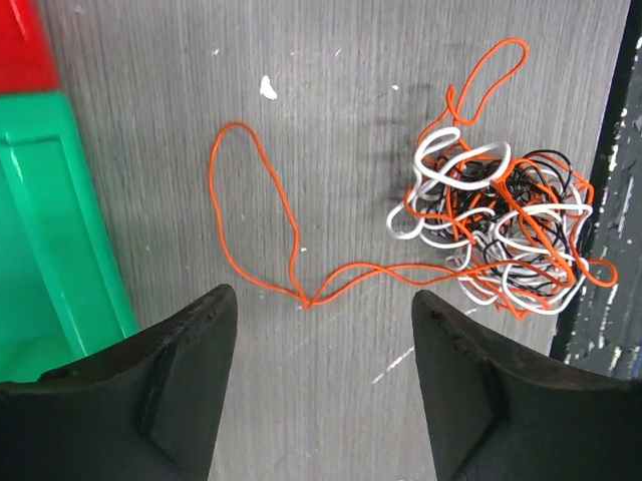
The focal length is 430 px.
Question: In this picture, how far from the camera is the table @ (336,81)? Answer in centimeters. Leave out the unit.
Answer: 20.9

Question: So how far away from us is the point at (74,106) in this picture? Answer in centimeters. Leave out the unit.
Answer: 19.1

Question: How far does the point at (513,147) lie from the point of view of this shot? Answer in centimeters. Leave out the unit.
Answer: 23.9

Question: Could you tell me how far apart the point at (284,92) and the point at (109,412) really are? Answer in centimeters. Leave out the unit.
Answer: 17.1

